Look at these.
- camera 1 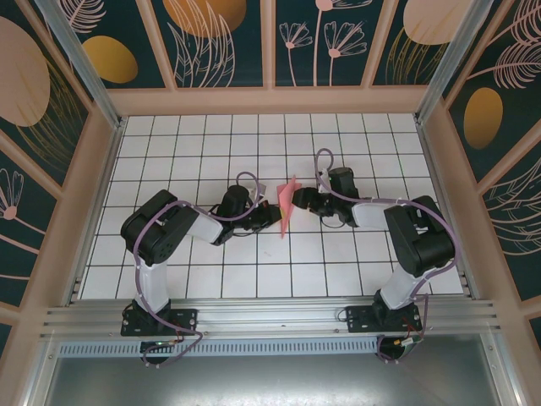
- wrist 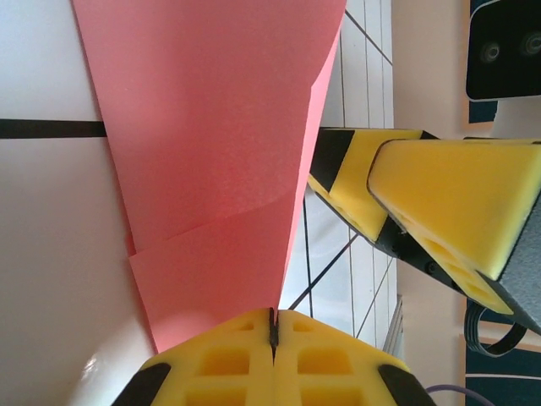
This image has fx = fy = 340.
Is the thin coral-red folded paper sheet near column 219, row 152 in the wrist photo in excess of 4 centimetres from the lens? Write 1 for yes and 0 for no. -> 1
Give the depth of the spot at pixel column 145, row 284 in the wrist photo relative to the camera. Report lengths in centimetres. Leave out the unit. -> 9
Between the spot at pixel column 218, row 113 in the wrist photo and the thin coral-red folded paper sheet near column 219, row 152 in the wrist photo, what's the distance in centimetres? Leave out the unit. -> 1
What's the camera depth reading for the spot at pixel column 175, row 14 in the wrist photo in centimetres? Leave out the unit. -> 8
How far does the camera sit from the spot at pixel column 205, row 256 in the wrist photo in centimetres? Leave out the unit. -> 9
